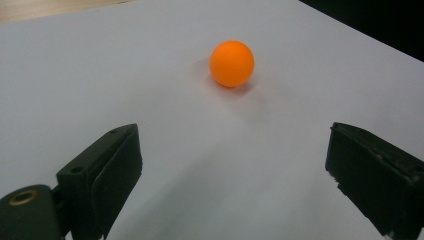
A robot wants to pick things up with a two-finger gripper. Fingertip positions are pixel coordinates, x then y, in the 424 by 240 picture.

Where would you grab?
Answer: [[201, 67], [255, 84]]

